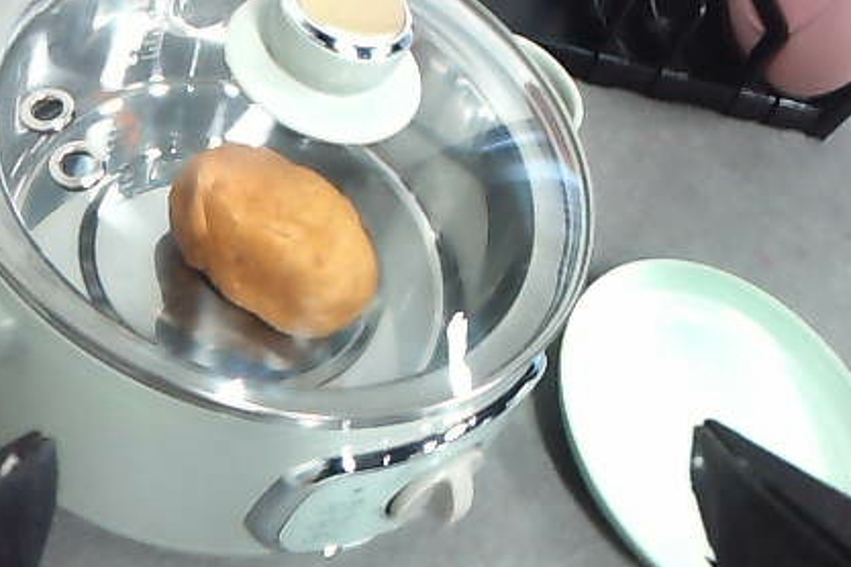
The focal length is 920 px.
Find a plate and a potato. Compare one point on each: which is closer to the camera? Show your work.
Plate: at (676, 345), depth ≈ 54.0 cm
Potato: at (272, 233), depth ≈ 35.6 cm
Comparison: 35.6 < 54.0
Closer: potato
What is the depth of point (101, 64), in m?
0.39
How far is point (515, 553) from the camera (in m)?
0.43
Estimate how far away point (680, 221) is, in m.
0.61
